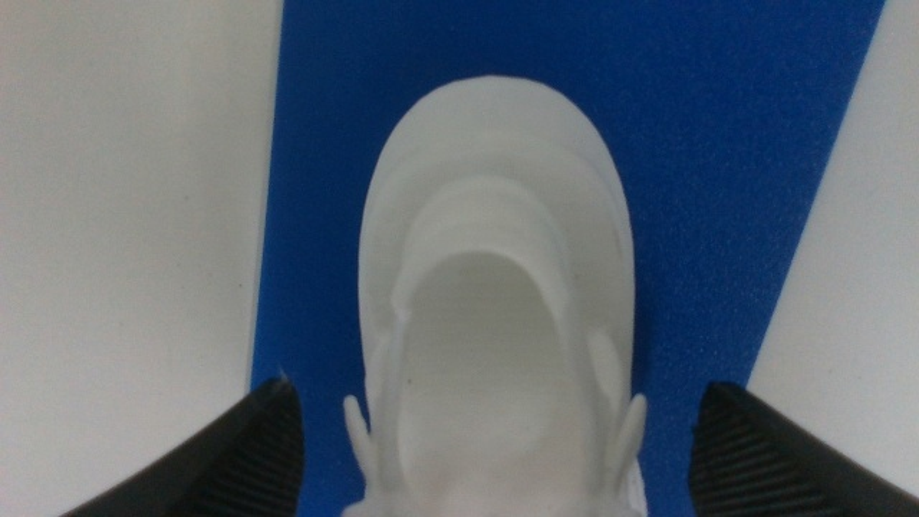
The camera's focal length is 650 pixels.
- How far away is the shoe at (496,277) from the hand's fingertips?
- 1.4 in
